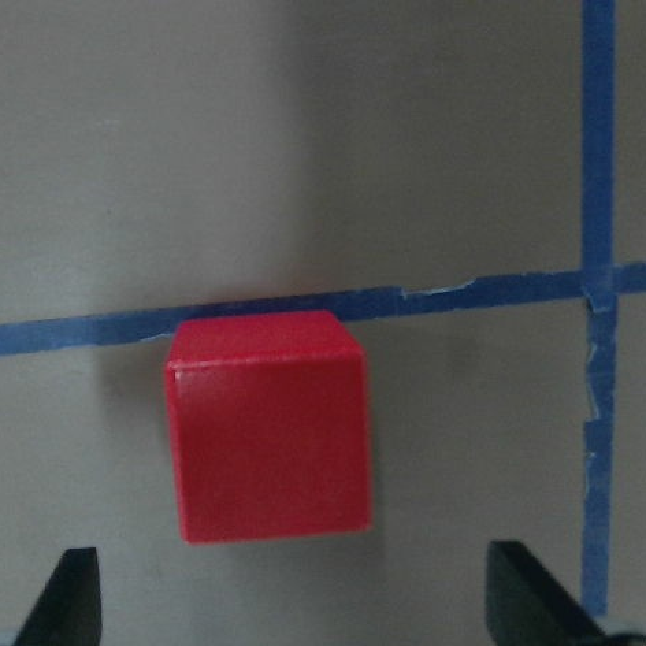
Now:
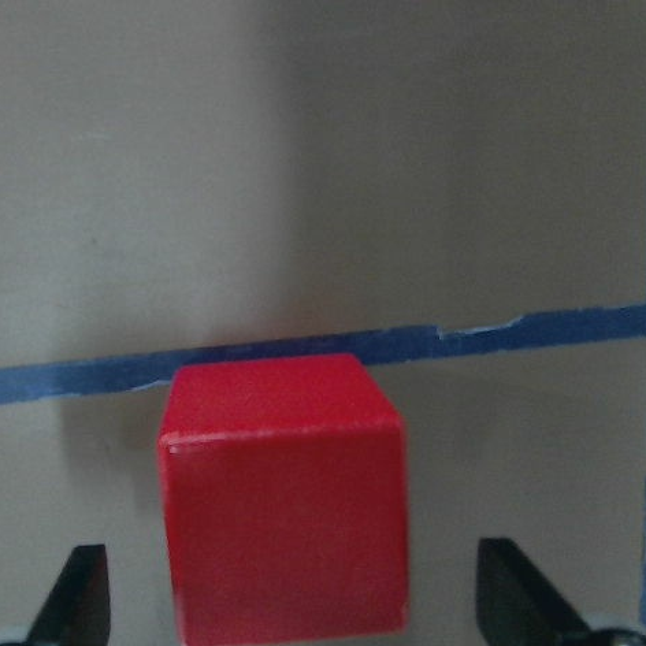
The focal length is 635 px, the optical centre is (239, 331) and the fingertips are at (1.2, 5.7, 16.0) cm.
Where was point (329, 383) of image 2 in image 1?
[306, 327]
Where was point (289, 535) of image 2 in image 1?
[271, 445]
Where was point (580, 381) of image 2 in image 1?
[526, 336]
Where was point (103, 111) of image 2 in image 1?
[118, 102]
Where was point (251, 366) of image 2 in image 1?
[242, 318]
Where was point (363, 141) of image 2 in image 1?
[339, 128]
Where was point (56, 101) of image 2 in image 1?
[78, 94]
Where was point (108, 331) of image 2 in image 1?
[121, 290]
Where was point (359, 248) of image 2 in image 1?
[335, 220]
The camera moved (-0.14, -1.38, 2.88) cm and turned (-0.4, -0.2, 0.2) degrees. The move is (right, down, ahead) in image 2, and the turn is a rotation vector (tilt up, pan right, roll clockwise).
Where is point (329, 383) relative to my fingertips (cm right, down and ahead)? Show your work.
Match in image 1: (306, 327)
Lens distortion: small
With the camera's turn undone = (306, 327) rotated by (0.4, 0.2, -0.2) degrees = (308, 322)
Disparity in y = 322 − 383 = -61 px
Pixels from centre = 322 − 331 = -9 px
Depth = (focal length × move down − pixels from centre × move ahead) ÷ disparity = (635 × (-1.38) − (-9) × 2.88) ÷ (-61) = (-876.3 − (-25.92)) ÷ (-61) = -850.38 ÷ (-61) = 13.9 cm
Right of the camera = (x − centre x) × depth ÷ focal length = (329 − 239) × 13.9 ÷ 635 = 2.0 cm
Down from the camera = (y − centre y) × depth ÷ focal length = (383 − 331) × 13.9 ÷ 635 = 1.1 cm
Offset = (right, down, depth) − fingertips = (2.0, 1.1, 13.9) − (1.2, 5.7, 16.0) = (0.8, -4.6, -2.1) cm
Between the fingers? no
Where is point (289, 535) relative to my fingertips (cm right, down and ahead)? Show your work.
Match in image 1: (271, 445)
Lens distortion: small
With the camera's turn undone = (271, 445) rotated by (0.4, 0.2, -0.2) degrees = (274, 440)
Disparity in y = 440 − 535 = -95 px
Pixels from centre = 440 − 331 = 109 px
Depth = (focal length × move down − pixels from centre × move ahead) ÷ disparity = (635 × (-1.38) − 109 × 2.88) ÷ (-95) = (-876.3 − 313.92) ÷ (-95) = -1190.22 ÷ (-95) = 12.5 cm
Right of the camera = (x − centre x) × depth ÷ focal length = (289 − 239) × 12.5 ÷ 635 = 1.0 cm
Down from the camera = (y − centre y) × depth ÷ focal length = (535 − 331) × 12.5 ÷ 635 = 4.0 cm
Offset = (right, down, depth) − fingertips = (1.0, 4.0, 12.5) − (1.2, 5.7, 16.0) = (-0.2, -1.7, -3.5) cm
Between the fingers? no
